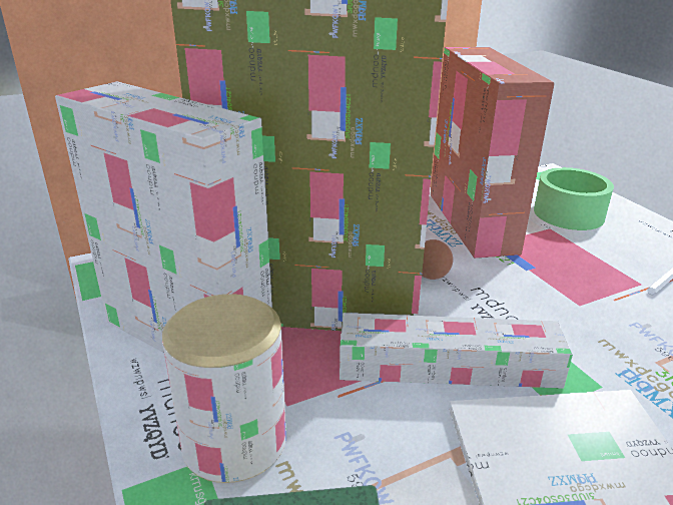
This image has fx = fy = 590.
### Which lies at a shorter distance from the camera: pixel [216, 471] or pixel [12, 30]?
Pixel [216, 471].

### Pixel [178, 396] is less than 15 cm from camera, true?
No.

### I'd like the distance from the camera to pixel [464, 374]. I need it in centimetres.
48.3 cm.

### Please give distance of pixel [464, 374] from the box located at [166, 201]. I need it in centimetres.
27.0 cm.

